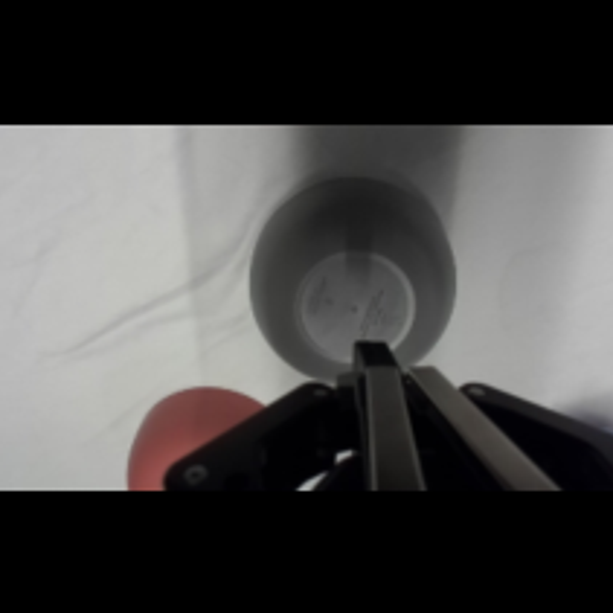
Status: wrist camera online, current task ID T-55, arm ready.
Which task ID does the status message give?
The current task ID is T-55.
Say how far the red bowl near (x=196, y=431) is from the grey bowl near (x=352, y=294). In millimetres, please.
196
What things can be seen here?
Grey bowl, red rounded object, black gripper, white cloth-like surface
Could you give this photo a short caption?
Gripper above an upturned grey bowl
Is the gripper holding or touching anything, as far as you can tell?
Nothing clearly held; it's over a grey bowl
